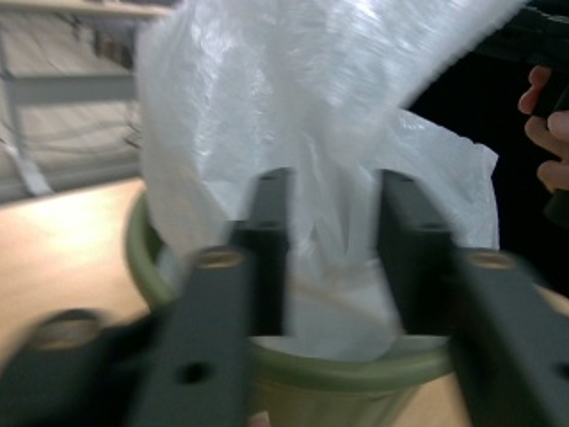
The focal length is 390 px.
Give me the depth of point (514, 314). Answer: 5.9 centimeters
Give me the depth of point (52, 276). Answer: 43.2 centimeters
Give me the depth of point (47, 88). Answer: 171.1 centimeters
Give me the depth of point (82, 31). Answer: 403.8 centimeters
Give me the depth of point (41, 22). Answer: 425.6 centimeters
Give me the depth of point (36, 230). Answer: 49.2 centimeters
